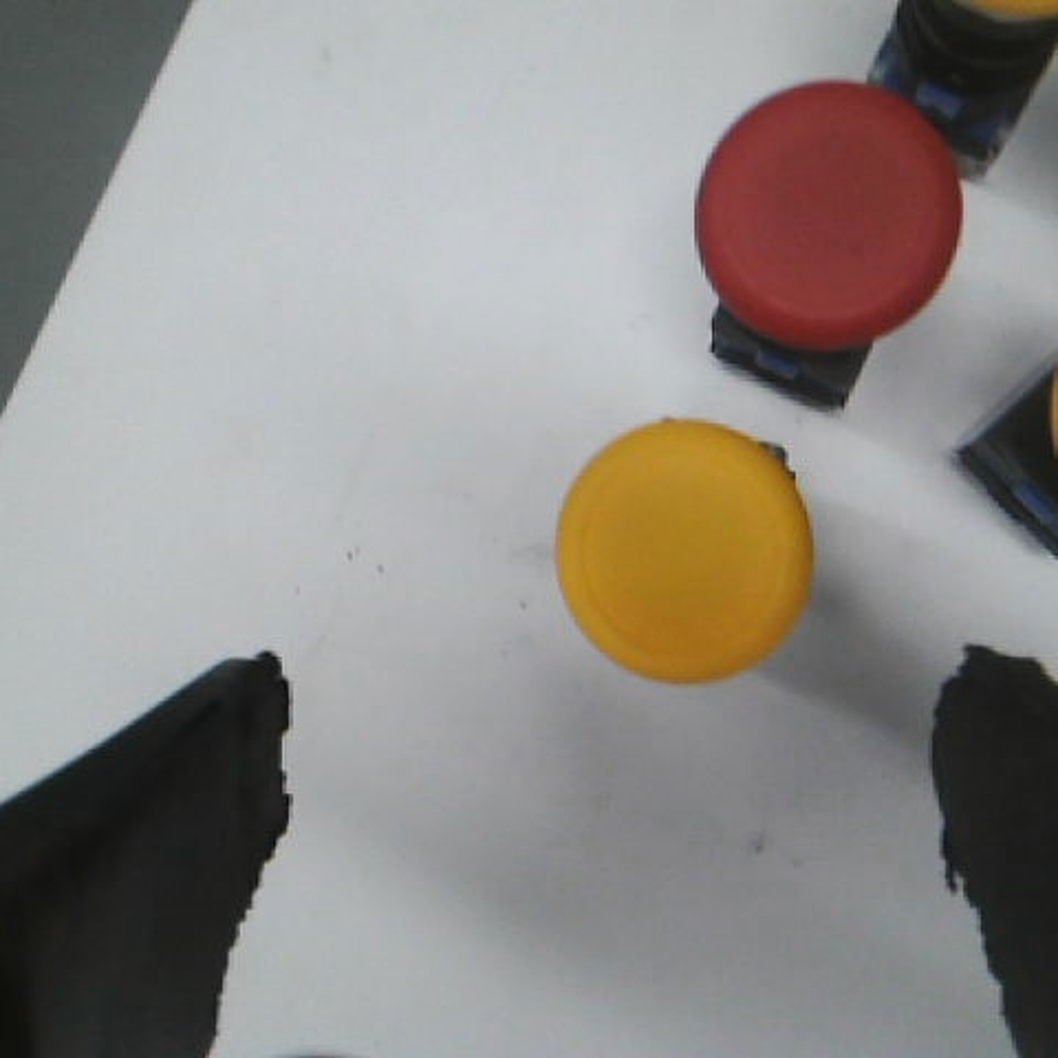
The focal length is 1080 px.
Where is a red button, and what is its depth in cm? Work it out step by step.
Pixel: (829, 188)
Edges: (828, 82), (828, 349)
Span in pixels = 349 - 82 = 267 px
Real span ~ 3.9 cm
Depth = focal length * real span / span in pixels = 1080 * 3.9 / 267 = 15.8 cm
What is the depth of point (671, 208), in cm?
23.7
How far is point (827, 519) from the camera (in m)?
0.23
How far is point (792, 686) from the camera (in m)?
0.23
